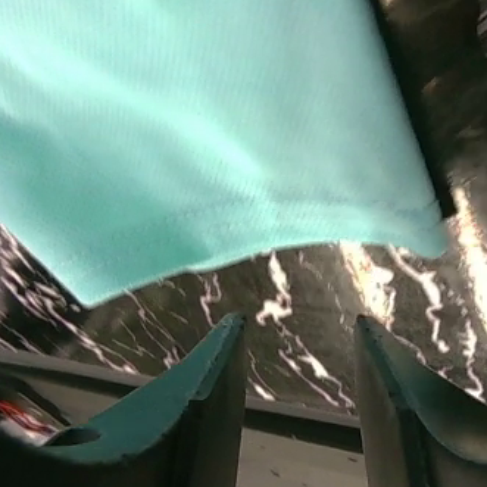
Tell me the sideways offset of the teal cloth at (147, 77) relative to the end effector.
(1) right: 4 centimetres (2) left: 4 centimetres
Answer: 2
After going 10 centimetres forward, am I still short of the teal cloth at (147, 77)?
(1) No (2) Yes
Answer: 1
